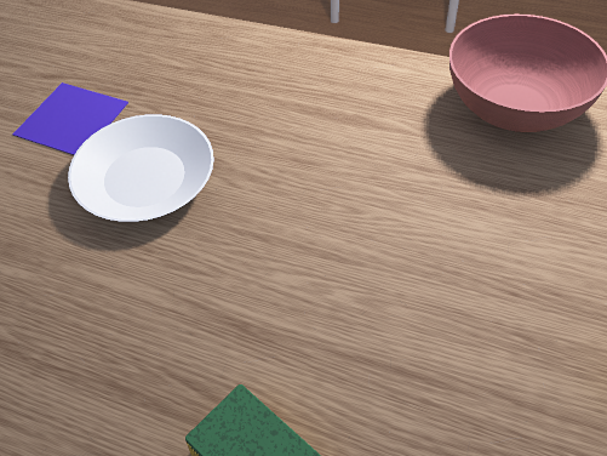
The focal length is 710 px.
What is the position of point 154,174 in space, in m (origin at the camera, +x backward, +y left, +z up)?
(-0.814, 0.175, 0.063)

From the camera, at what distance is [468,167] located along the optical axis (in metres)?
0.81

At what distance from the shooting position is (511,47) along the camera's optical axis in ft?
2.94

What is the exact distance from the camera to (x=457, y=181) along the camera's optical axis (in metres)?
0.80

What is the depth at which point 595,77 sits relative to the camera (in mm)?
834

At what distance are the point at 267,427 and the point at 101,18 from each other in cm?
68.8

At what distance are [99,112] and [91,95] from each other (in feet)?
0.12

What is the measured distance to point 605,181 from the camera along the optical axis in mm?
799

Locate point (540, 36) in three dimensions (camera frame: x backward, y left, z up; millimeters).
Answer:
(-882, -293, 237)

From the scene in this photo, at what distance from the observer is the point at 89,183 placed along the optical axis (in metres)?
0.80

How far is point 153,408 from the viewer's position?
64.2 centimetres

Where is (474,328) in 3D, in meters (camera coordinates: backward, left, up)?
(-0.689, -0.161, -0.094)

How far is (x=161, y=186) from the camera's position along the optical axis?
0.80 metres

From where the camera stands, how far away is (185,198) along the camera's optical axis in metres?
0.77

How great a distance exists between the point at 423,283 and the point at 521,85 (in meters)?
0.33

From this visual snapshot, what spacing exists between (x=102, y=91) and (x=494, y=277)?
545mm
